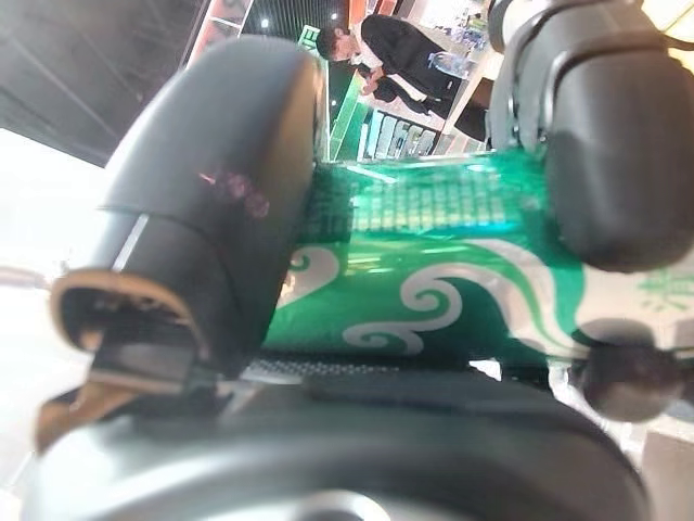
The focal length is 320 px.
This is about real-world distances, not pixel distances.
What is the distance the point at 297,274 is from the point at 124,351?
3.6 centimetres

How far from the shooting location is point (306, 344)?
0.264ft

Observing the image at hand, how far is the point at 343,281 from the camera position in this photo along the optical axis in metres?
0.074

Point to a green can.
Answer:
(455, 271)

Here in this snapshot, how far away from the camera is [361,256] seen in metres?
0.072

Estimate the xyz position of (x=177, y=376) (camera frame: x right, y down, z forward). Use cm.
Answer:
(-2.1, 1.7, 4.8)

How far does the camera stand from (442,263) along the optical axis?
0.235 feet

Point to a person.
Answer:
[407,54]

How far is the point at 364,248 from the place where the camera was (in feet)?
0.236

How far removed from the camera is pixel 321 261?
72 millimetres

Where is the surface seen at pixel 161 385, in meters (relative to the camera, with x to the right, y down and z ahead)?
(-0.024, 0.019, 0.048)

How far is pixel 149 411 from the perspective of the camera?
4.9 centimetres

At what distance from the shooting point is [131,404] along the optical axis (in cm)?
4.9

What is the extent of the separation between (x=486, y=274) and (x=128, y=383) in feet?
0.231

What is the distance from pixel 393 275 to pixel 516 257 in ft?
0.087
